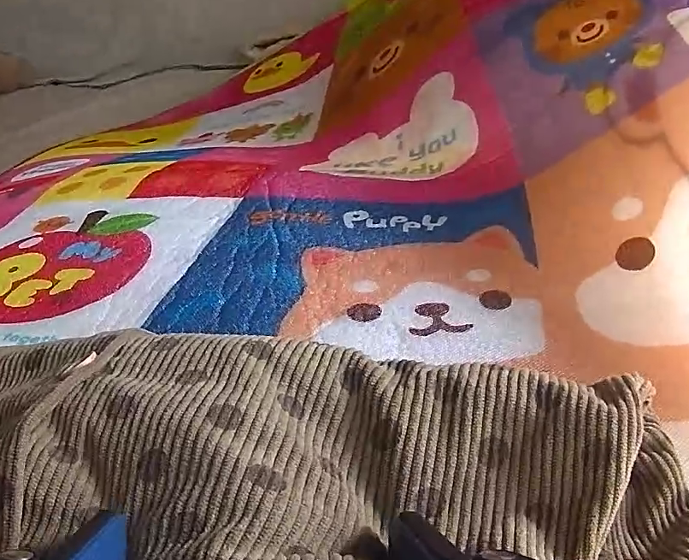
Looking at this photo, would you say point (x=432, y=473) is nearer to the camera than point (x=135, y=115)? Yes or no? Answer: Yes
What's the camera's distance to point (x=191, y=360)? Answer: About 16.5 centimeters
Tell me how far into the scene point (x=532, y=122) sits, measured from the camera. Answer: About 40.7 centimeters
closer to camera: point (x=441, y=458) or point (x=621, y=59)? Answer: Point (x=441, y=458)
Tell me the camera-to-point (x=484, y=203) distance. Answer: About 39.2 centimeters
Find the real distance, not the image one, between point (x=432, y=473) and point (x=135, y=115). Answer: About 94.0 centimeters
